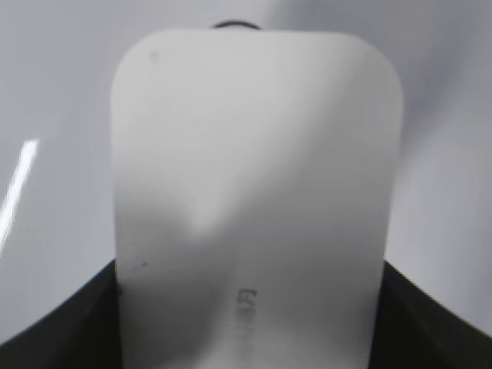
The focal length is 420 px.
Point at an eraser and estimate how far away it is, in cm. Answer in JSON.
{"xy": [255, 216], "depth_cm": 9.8}
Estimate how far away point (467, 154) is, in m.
0.217
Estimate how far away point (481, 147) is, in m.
0.216
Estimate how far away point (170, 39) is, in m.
0.093
